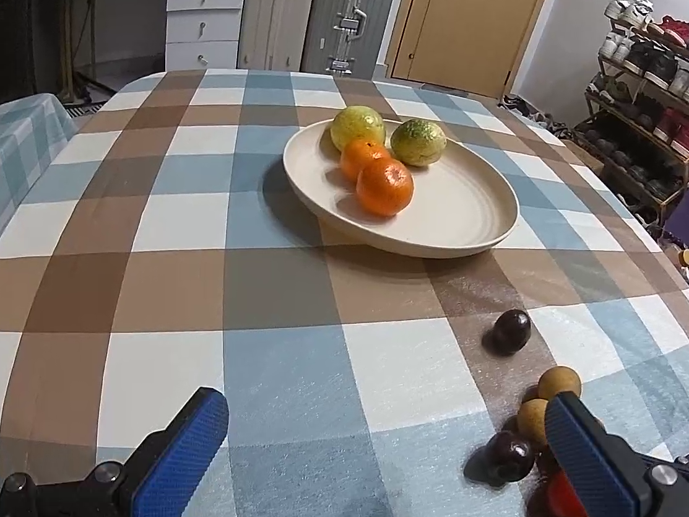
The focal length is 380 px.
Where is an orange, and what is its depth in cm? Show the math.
Location: (383, 190)
Edges: (359, 174), (410, 199)
Span in the image = sqrt((410 - 359)^2 + (199 - 174)^2) = 57 px
Physical span: about 4.1 cm
Depth = focal length * physical span / span in the image = 380 * 4.1 / 57 = 27.3 cm
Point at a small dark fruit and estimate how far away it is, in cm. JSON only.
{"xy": [511, 456], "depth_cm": 15.6}
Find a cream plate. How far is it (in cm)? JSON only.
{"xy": [462, 210], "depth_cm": 32.4}
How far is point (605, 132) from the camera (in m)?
1.57
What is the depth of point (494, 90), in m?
2.44
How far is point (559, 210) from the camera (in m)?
0.39
